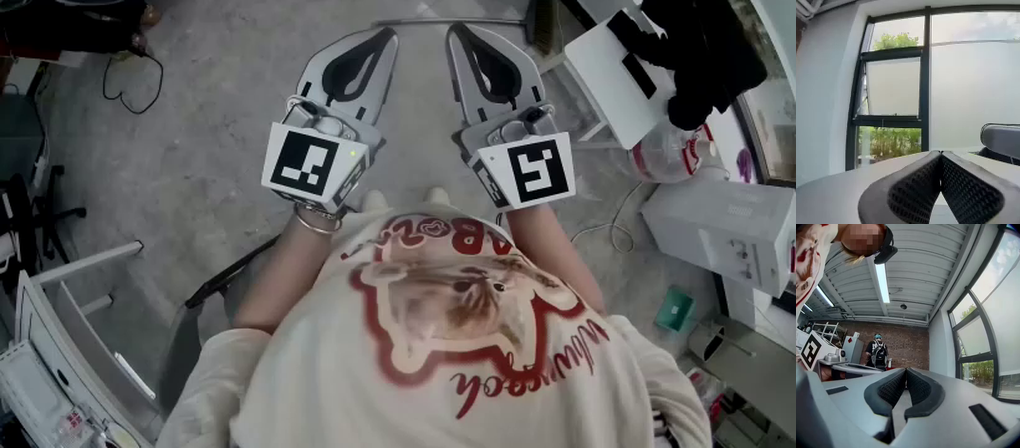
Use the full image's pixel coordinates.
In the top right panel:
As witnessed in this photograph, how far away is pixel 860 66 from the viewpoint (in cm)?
176.7

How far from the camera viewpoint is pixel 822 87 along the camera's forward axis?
5.227 ft

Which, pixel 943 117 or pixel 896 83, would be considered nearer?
pixel 943 117

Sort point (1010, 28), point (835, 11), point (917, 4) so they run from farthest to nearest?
point (835, 11) > point (917, 4) > point (1010, 28)

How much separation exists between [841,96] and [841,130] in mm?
375

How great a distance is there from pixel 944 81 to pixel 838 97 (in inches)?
46.22

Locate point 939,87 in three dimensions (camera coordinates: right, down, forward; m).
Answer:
(0.339, -0.257, 1.491)

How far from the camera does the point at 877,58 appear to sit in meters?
1.716

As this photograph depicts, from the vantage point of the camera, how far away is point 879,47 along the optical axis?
179.0 cm

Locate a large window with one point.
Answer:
(957, 87)

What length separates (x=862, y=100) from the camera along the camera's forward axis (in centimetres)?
179.1

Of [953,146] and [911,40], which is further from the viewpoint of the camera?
[911,40]

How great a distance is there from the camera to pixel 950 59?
1.479 m

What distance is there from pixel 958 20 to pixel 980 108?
115.8 cm

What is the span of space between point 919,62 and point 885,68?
1.445 ft

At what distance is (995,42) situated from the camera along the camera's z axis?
1.323 m

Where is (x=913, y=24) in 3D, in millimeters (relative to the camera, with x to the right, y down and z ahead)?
(31, -1143, 1671)

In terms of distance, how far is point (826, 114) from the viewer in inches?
59.71
